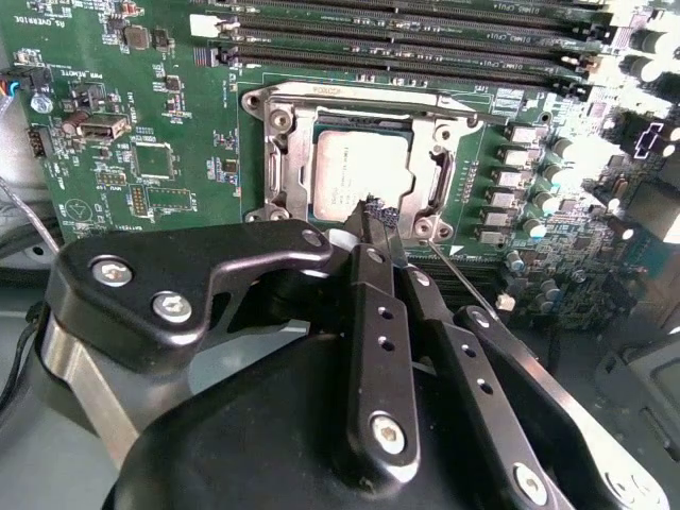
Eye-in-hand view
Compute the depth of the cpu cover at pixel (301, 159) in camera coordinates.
18.1 cm

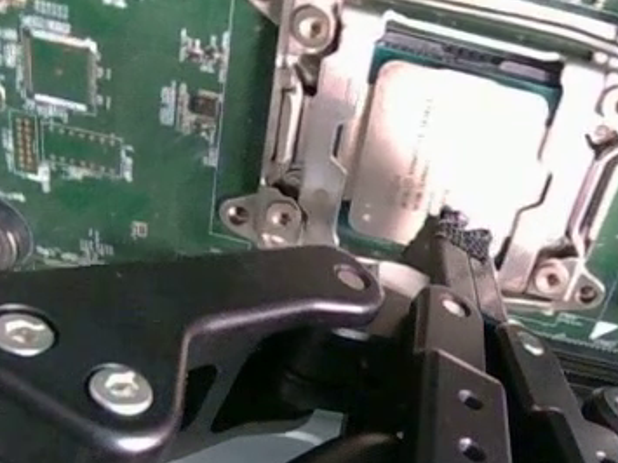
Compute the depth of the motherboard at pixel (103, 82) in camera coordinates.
17.4 cm

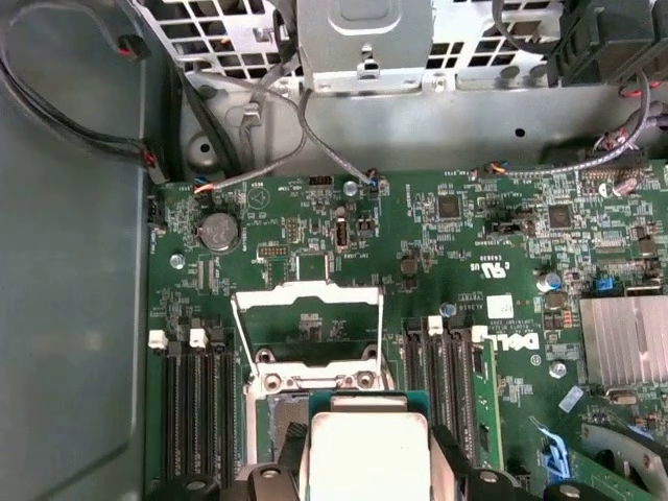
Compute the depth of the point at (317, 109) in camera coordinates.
24.5 cm

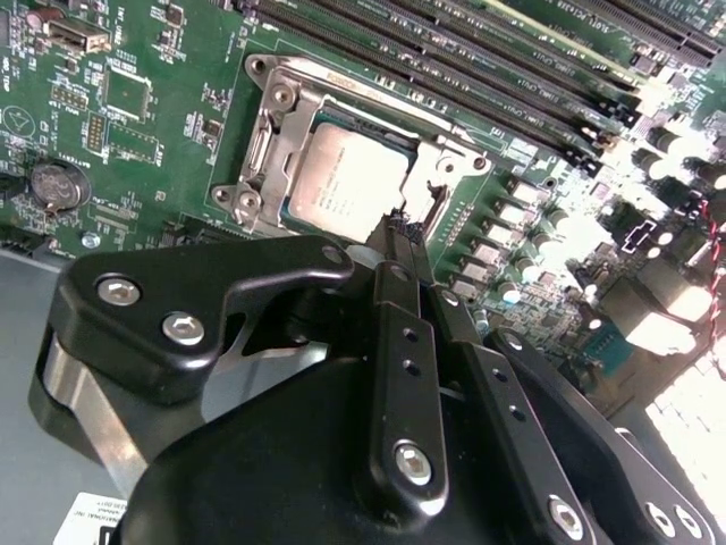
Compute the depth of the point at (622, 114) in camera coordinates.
15.7 cm

